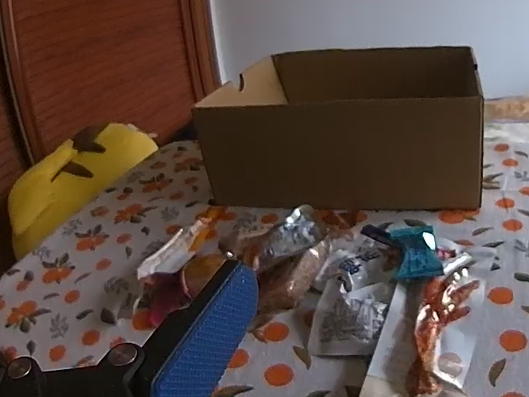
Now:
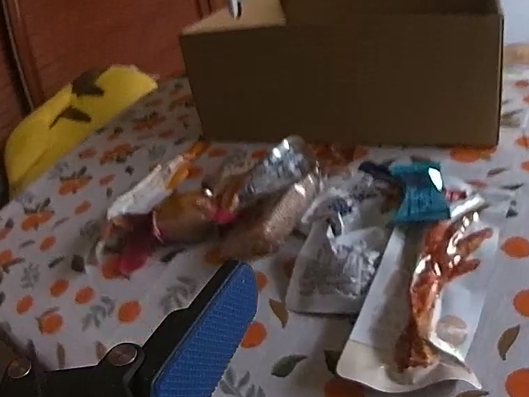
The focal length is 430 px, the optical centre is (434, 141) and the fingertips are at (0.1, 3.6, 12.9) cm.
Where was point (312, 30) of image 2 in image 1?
[313, 109]
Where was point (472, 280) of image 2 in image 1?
[464, 325]
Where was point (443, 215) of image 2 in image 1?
[437, 272]
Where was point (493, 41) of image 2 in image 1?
[474, 119]
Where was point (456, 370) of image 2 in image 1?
[456, 395]
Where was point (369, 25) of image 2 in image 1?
[366, 108]
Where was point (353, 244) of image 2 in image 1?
[363, 298]
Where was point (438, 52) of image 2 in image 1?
[426, 131]
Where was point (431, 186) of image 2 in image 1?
[425, 247]
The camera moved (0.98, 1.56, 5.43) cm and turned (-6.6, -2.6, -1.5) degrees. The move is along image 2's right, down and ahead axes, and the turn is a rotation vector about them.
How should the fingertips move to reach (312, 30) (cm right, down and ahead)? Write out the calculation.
Match in image 1: (313, 109)
Lens distortion: too large to triangulate
Depth: about 33.8 cm
Right of the camera: about -10.2 cm
Down from the camera: about -9.2 cm
Offset = (right, down, depth) - fingertips = (-10.2, -9.2, 33.8) - (0.1, 3.6, 12.9) = (-10.3, -12.8, 20.9) cm
Between the fingers? no
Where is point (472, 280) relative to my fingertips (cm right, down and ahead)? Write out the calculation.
Match in image 1: (464, 325)
Lens distortion: too large to triangulate
Depth: about 25.5 cm
Right of the camera: about 2.3 cm
Down from the camera: about 8.6 cm
Offset = (right, down, depth) - fingertips = (2.3, 8.6, 25.5) - (0.1, 3.6, 12.9) = (2.2, 5.0, 12.6) cm
Between the fingers? no
